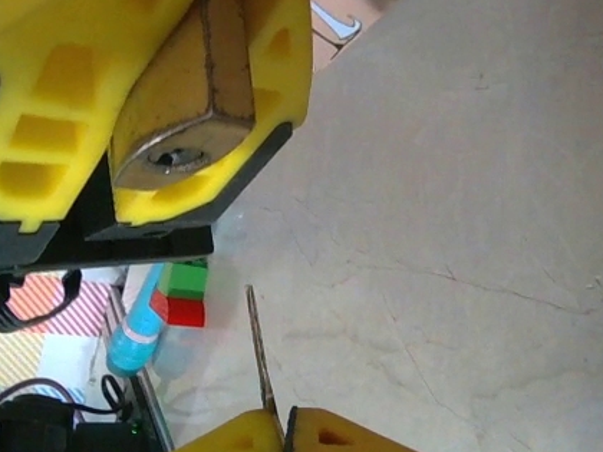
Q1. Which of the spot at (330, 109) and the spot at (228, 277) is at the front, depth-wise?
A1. The spot at (330, 109).

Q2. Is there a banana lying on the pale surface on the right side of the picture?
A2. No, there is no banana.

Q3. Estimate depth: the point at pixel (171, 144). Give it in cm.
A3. Around 8.0 cm.

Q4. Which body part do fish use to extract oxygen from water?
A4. Most fish use their gills to extract oxygen from water.

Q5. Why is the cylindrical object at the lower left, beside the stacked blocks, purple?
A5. The cylindrical object beside the blocks is blue, not purple.

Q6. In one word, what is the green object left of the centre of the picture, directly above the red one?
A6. Block

